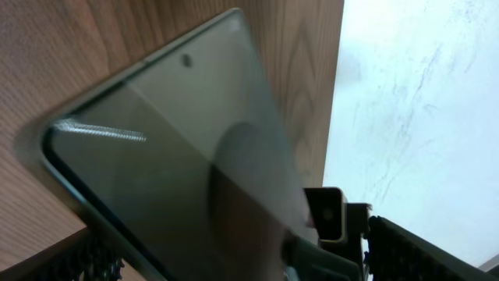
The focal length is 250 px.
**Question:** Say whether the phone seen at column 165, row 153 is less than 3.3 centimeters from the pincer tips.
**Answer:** no

